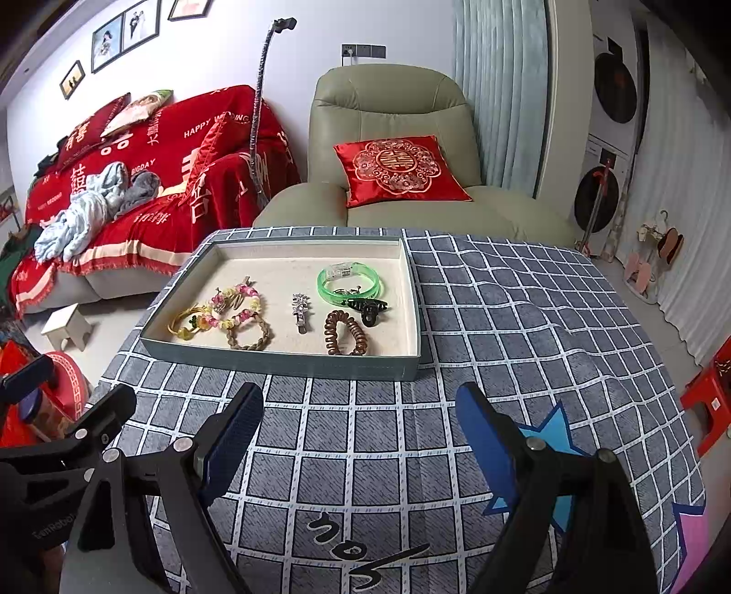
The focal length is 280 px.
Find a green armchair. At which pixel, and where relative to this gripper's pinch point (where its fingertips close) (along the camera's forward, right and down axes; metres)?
(393, 137), offset (0.891, 0.149, -0.775)

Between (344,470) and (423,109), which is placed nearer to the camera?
(344,470)

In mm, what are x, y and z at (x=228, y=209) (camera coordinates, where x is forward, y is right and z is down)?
(803, -421, -336)

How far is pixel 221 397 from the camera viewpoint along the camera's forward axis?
9.04 inches

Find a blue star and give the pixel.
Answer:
(546, 434)

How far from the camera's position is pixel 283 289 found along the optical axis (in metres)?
0.34

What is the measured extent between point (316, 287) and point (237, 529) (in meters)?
0.28

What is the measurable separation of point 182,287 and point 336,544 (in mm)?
338

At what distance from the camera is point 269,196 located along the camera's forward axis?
1.14 metres

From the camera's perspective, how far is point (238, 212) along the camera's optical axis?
82.8 cm

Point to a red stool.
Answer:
[708, 402]

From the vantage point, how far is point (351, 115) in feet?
3.31

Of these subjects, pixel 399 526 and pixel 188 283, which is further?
pixel 188 283

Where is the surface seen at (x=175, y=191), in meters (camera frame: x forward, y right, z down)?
(1.111, -0.928, -0.612)

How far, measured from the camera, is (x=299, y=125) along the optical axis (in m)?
1.32

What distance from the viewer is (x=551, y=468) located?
56 millimetres

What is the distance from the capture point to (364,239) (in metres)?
0.38

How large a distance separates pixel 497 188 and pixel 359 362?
1047 mm

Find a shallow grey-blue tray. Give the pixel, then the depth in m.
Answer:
[279,361], 0.235 m

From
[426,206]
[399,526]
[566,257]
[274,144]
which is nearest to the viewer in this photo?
[399,526]

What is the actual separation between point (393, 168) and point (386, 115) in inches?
16.18
